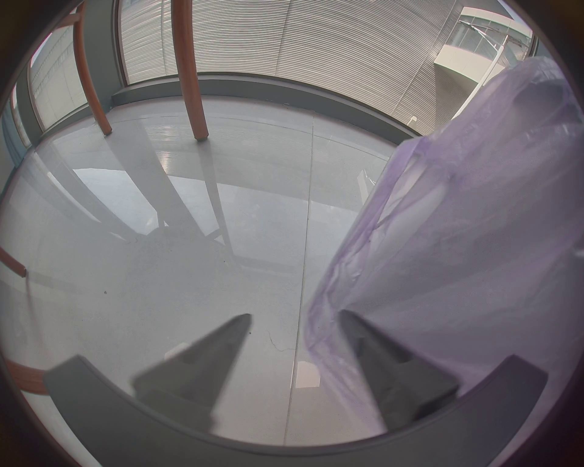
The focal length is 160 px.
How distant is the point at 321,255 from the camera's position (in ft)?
0.579

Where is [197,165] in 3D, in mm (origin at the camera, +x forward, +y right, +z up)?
(194, -138, 100)

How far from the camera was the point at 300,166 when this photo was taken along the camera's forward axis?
229mm

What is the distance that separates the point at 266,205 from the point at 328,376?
202 millimetres

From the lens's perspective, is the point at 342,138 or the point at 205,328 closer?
the point at 205,328

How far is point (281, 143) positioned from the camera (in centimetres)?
24.4

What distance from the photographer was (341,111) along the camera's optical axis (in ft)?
1.110

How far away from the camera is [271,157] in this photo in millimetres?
225

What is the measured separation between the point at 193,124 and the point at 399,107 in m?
0.550

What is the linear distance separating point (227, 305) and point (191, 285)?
43 millimetres

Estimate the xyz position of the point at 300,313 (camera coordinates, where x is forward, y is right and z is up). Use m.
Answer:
(0.147, 0.008, -0.079)

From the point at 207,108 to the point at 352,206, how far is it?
37.0cm

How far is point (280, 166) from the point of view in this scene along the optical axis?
221 mm

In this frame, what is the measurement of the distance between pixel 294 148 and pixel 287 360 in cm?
29.2

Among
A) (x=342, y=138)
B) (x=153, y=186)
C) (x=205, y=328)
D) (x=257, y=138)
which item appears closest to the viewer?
(x=205, y=328)

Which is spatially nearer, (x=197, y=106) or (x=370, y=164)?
(x=197, y=106)

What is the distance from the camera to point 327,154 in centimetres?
25.6

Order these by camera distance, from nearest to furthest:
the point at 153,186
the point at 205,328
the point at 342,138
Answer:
1. the point at 205,328
2. the point at 153,186
3. the point at 342,138

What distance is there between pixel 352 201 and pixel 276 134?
180mm

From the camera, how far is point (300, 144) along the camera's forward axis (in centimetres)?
25.2

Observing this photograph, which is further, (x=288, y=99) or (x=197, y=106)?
(x=288, y=99)

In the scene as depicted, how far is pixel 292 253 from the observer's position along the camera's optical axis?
0.560 feet

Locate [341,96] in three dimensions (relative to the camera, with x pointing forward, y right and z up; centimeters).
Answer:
(32.0, 12.8, 36.4)
